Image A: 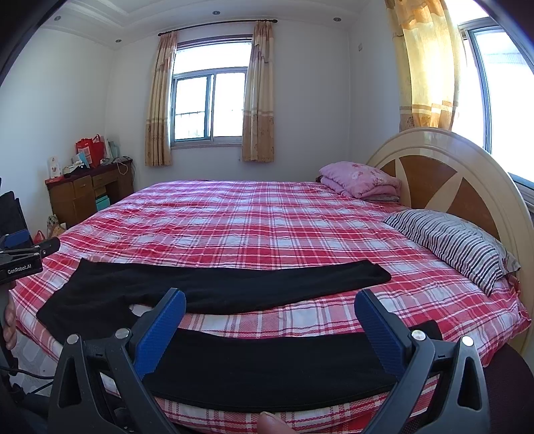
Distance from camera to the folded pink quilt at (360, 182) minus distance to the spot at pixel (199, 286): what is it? Roughly 737 mm
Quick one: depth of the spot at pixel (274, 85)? Roughly 2011 mm
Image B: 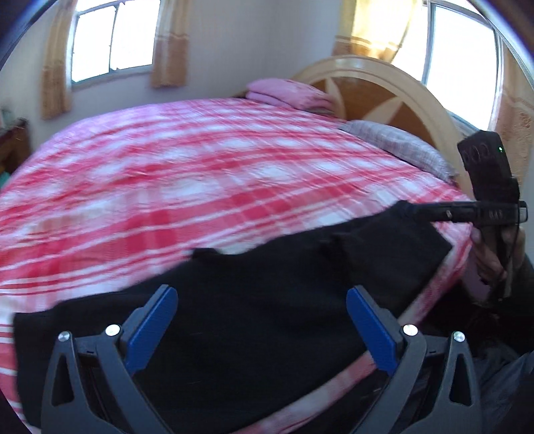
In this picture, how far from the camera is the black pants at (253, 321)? Roughly 168 mm
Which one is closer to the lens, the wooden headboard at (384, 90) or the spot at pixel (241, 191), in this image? The spot at pixel (241, 191)
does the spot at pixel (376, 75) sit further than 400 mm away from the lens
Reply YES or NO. YES
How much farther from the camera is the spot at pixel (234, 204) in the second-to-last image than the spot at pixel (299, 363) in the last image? 874 mm
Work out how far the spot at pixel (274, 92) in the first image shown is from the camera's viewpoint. Roughly 2047 mm
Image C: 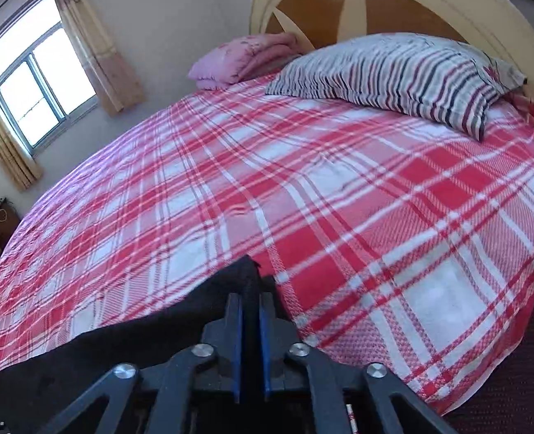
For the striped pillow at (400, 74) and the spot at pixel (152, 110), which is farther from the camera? The spot at pixel (152, 110)
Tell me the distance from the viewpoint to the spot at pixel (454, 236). Roughly 131 mm
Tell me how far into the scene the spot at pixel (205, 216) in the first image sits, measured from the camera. Roughly 844 mm
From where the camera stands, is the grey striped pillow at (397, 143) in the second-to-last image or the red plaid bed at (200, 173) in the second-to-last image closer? The red plaid bed
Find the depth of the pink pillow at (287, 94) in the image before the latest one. Roughly 1130 mm
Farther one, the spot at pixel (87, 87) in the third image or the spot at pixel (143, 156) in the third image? The spot at pixel (87, 87) in the third image
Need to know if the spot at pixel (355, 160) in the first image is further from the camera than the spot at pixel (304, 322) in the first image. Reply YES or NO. YES
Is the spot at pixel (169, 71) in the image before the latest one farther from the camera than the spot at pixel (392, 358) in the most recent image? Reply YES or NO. YES
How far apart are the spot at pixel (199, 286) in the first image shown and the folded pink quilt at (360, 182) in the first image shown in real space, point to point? Roughly 1125 mm
